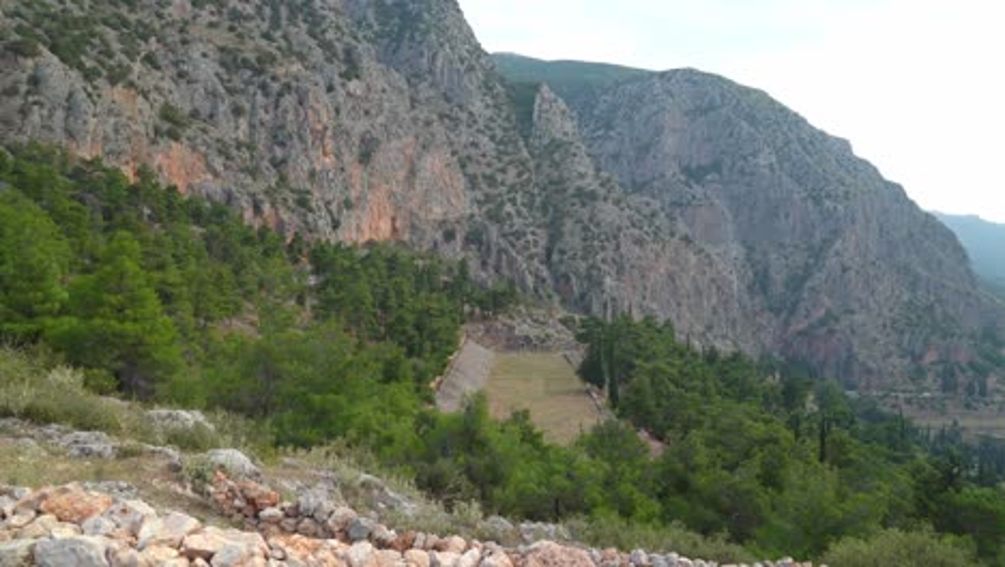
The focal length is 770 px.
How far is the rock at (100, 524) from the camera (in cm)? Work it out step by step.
Endpoints: (81, 524), (116, 526)
True size ≈ 33.0 cm
Size in the image = √((116 - 81)² + (526 - 524)²) = 35 px
Distance = focal length · true size / size in the image = 770 · 33.0 / 35 = 726.0 cm
